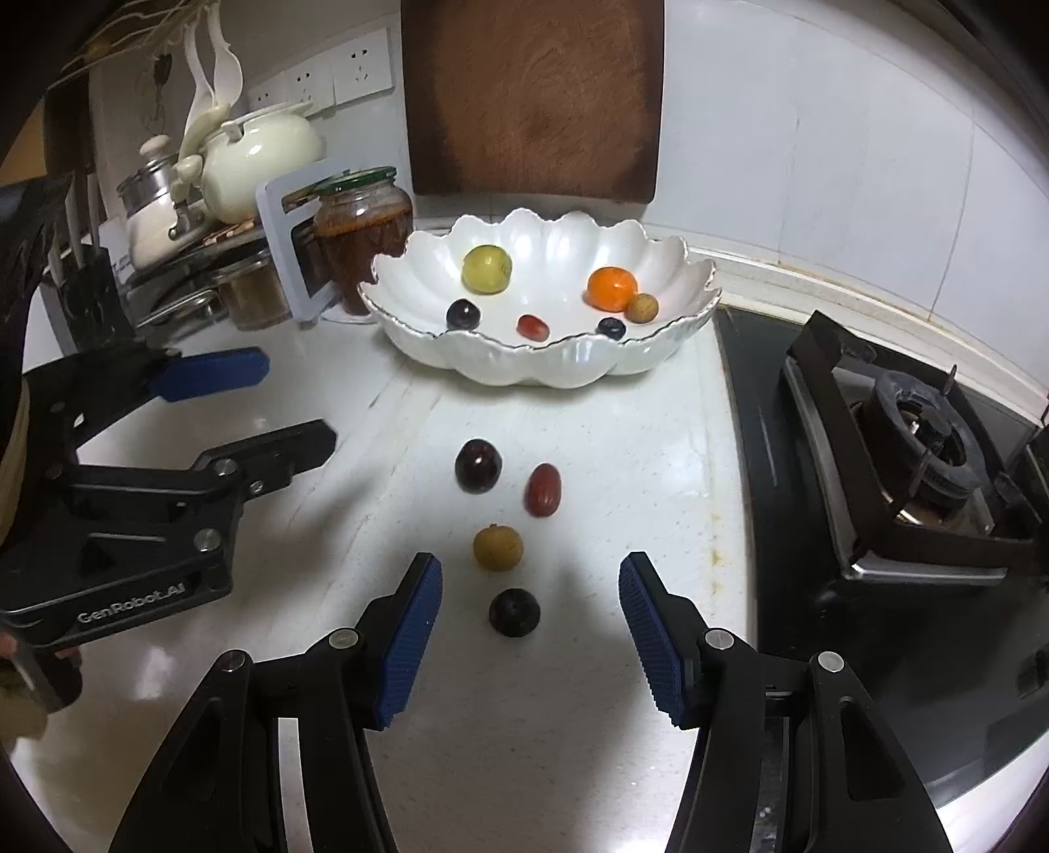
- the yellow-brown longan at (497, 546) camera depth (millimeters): 179
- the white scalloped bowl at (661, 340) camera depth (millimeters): 220
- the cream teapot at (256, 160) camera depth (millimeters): 264
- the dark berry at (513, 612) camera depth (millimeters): 162
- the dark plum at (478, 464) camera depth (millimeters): 210
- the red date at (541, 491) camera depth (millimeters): 204
